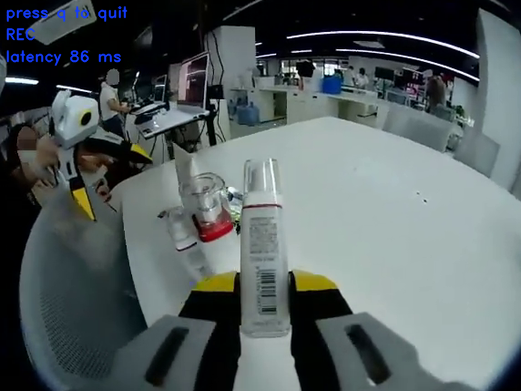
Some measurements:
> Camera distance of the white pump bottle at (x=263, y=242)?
Close to 0.110 metres.
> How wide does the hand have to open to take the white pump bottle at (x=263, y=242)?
Probably around 0.026 metres.
